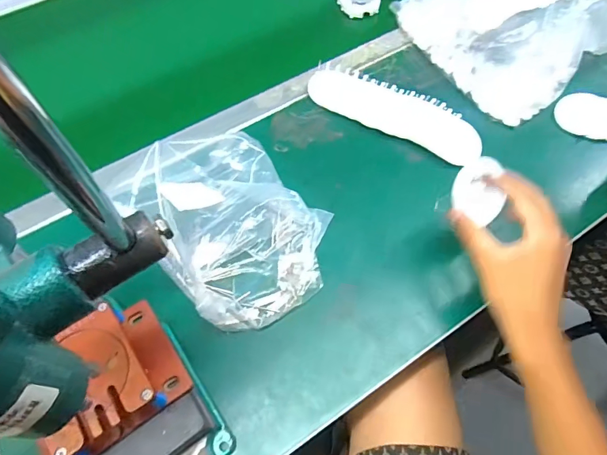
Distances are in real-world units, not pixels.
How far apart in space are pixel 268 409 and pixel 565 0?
0.58m

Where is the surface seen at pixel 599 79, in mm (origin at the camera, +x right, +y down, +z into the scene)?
(425, -212, 599)

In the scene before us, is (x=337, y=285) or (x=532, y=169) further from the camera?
(x=532, y=169)

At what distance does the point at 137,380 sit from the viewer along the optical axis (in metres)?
0.30

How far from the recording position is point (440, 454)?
1.573ft

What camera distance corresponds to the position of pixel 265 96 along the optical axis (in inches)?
22.75

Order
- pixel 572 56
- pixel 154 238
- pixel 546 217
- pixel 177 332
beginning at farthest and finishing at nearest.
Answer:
pixel 572 56 → pixel 177 332 → pixel 546 217 → pixel 154 238

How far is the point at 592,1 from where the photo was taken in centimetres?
49.8

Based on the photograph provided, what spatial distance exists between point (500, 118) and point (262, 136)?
306mm

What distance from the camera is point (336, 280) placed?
44.1 centimetres

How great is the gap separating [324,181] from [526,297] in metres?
0.25

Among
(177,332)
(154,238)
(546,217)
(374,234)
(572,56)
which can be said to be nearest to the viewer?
(154,238)

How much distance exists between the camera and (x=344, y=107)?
21.23 inches

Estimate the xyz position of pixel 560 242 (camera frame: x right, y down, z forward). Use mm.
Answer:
(210, 12, 341)

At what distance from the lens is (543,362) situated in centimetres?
33.4

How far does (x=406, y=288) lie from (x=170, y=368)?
243 millimetres

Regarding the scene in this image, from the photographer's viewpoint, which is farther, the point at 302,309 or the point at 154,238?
the point at 302,309

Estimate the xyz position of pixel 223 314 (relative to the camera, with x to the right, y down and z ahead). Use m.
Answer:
(-0.078, 0.085, 0.406)

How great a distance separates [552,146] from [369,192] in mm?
244

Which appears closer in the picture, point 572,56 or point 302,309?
point 302,309

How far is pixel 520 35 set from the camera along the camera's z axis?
0.53m

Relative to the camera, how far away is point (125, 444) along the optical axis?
0.31 metres

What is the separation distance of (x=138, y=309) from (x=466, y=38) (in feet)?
1.80
